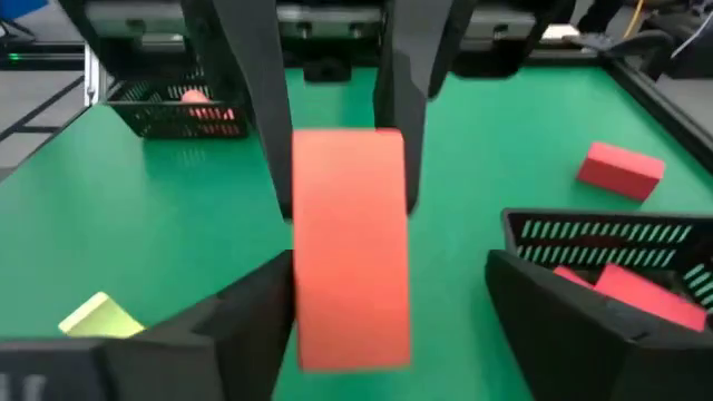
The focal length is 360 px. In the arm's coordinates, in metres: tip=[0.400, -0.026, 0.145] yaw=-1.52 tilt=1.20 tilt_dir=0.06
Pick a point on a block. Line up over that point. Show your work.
Block: pixel (351, 246)
Spot straight below the gripper: (393, 264)
Gap right in the image ≈ -0.012 m
Gap up in the image ≈ -0.010 m, ignoring height (the point only appears above the landing spot because of the viewpoint)
Image right, in the arm's axes = (cos(yaw), sin(yaw)) = (cos(-1.52), sin(-1.52)) = (0.051, -0.999)
Image up, in the arm's axes = (-sin(yaw), cos(yaw)) = (0.999, 0.051)
Move = gap right * image right + gap up * image up = -0.012 * (0.051, -0.999) + (-0.010) * (0.999, 0.051) = (-0.011, 0.011) m
New position = tip + move = (0.400, -0.026) + (-0.011, 0.011) = (0.389, -0.015) m
Distance to move = sqrt((-0.011)^2 + 0.011^2) = 0.016 m
Already lined up (within 0.02 m)? 0.016 < 0.02, so yes
